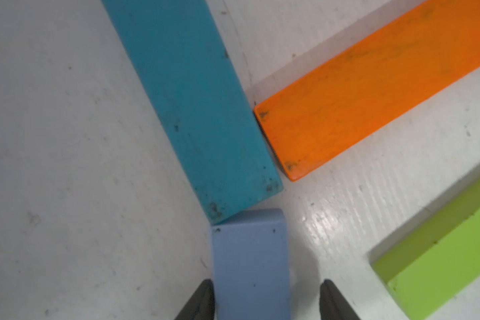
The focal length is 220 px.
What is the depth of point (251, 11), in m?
0.080
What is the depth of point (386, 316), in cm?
10.0
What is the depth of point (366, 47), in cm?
7.6
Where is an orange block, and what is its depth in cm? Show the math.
Pixel: (449, 35)
Edge pixels: (395, 20), (441, 89)
Size in pixels = √((441 − 395)² + (89 − 20)²) = 83 px
Physical size ≈ 2.8 cm
Depth = focal length × physical size ÷ size in pixels = 220 × 2.8 ÷ 83 = 7.4 cm
